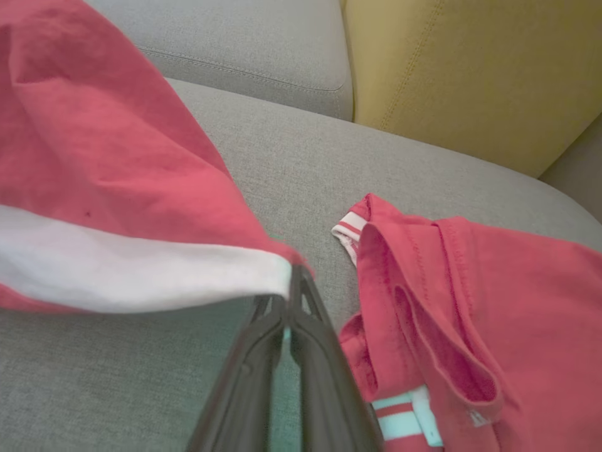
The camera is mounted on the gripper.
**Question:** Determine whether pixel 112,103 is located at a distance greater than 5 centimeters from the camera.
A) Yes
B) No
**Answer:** A

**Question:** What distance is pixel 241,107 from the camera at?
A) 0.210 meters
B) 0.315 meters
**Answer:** B

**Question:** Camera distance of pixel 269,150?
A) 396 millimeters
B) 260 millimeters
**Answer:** B

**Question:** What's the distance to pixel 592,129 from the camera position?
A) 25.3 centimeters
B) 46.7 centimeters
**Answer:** B

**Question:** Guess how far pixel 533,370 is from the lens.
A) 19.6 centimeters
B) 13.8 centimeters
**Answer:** B

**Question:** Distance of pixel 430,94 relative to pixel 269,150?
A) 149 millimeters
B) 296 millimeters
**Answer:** B

